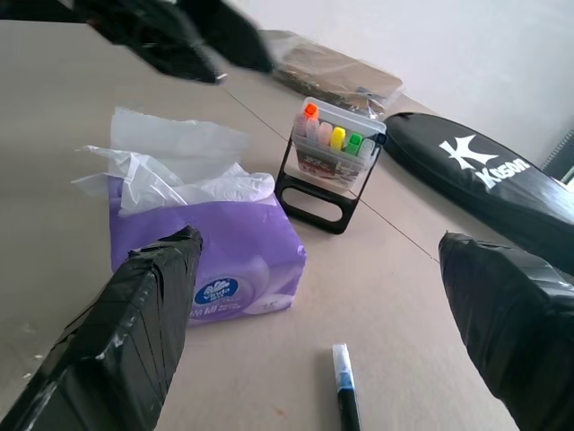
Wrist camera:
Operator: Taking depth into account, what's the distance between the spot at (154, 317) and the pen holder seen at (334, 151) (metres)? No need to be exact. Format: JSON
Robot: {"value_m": 0.23}
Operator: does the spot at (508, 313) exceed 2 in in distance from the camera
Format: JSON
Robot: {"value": true}
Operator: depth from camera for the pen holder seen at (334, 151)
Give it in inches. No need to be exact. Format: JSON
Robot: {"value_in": 11}
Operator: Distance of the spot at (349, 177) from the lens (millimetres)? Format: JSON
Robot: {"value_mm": 300}
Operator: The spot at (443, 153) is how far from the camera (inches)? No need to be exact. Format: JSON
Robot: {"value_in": 17}
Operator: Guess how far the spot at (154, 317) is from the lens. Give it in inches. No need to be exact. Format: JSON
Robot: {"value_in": 3}
